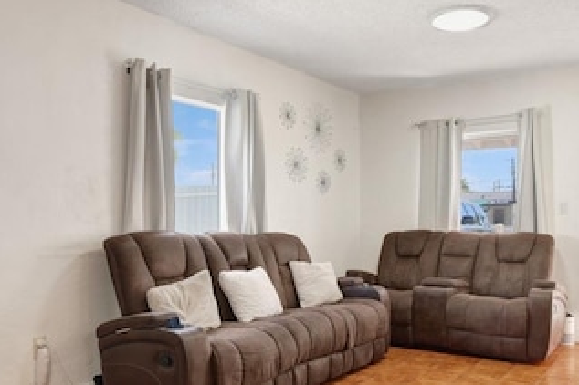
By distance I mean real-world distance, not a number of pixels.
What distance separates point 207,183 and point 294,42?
1.34m

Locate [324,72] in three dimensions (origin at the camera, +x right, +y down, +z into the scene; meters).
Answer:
(0.35, -1.17, 5.30)

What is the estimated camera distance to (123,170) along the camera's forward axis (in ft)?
11.9

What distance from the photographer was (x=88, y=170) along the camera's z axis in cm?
343

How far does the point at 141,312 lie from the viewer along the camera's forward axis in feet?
10.3

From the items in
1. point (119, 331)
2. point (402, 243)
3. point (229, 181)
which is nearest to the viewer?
point (119, 331)

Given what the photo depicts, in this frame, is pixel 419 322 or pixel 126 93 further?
pixel 419 322

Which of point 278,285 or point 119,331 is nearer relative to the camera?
point 119,331

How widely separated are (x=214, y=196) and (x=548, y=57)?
3139 millimetres

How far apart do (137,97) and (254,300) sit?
1.54 meters

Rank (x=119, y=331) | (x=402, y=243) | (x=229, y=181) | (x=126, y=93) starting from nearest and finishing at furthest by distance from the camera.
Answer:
1. (x=119, y=331)
2. (x=126, y=93)
3. (x=229, y=181)
4. (x=402, y=243)

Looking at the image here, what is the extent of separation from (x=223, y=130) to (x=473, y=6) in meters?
2.12

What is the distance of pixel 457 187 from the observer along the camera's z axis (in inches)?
212

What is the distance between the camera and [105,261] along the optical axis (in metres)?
3.48

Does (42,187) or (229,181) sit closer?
(42,187)

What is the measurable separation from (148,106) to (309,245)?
2.30m

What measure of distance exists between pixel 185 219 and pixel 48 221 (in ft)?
3.72

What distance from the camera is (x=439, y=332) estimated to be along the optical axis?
175 inches

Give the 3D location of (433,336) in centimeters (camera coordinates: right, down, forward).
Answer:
(123, 123, 448)

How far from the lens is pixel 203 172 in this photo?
4371mm

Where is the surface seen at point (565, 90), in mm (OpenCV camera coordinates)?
(2564, -946, 4910)

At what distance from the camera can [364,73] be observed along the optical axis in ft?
17.4

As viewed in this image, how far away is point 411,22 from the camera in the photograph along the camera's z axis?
391cm
